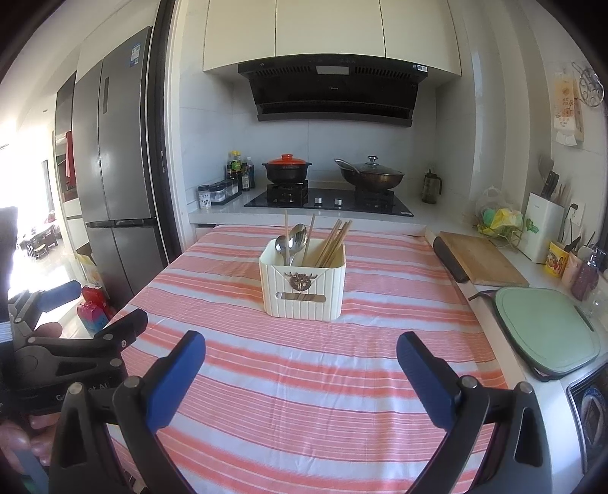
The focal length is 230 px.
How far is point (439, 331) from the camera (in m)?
0.414
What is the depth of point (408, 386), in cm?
31.3
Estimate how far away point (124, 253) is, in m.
1.118
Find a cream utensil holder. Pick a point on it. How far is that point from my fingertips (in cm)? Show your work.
Where the fingertips would meet: at (301, 327), depth: about 12.9 cm
Cream utensil holder: at (296, 292), depth: about 43.9 cm
Ahead = object depth - fingertip depth = 43.9 - 12.9 = 31.0 cm
Right of the fingertips: about -0.7 cm
Down from the fingertips: about 2.0 cm
Distance = sqrt(ahead^2 + right^2 + down^2) = sqrt(31.0^2 + (-0.7)^2 + 2.0^2) = 31.1 cm
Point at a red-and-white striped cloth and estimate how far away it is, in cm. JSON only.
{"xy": [294, 407], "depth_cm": 29.8}
